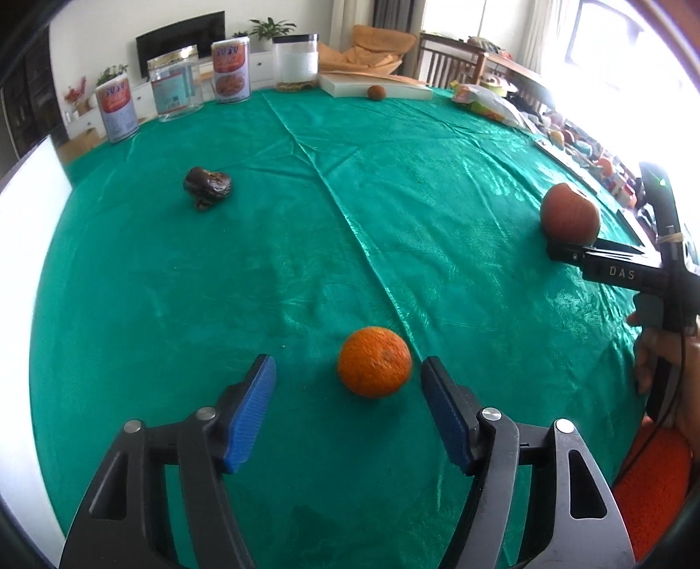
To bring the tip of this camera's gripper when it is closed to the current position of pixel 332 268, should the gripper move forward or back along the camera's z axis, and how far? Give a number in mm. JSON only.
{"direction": "forward", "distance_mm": 28}

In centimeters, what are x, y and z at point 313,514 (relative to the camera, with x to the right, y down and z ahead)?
(-1.4, 9.5, 8.5)

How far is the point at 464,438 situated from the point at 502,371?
0.271ft

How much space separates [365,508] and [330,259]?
136 millimetres

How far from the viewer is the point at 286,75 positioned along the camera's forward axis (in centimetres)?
35.5

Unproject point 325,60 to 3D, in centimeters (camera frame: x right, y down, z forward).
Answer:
(-14.5, -158.0, 136.3)

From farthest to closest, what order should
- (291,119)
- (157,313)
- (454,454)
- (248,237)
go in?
1. (291,119)
2. (248,237)
3. (157,313)
4. (454,454)

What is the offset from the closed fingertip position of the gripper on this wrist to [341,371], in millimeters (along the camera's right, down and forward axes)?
(-2, -1, -21)

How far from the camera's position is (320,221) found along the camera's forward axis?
181 mm

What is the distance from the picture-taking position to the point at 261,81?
1.300 ft

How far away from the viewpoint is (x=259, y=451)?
0.325 feet

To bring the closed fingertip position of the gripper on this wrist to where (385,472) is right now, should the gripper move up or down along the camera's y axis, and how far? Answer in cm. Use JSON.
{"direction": "down", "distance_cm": 4.5}

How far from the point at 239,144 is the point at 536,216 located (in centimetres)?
32.2

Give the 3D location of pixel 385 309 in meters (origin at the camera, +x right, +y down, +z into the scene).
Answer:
(0.021, 0.011, 0.146)

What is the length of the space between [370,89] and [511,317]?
0.41m

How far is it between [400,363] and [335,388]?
0.04 m

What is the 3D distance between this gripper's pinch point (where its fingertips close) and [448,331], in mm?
59

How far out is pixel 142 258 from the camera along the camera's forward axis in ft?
0.50

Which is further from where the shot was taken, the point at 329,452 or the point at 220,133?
the point at 220,133

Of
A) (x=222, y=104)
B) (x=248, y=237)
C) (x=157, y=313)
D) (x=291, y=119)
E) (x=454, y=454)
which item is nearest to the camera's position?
(x=454, y=454)

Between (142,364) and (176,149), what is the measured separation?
265 mm

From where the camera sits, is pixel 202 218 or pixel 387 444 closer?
pixel 387 444

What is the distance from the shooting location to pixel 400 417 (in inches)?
4.45

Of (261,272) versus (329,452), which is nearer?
(329,452)

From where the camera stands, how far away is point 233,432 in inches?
2.59

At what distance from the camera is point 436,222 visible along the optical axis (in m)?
0.19

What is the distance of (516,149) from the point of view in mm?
333
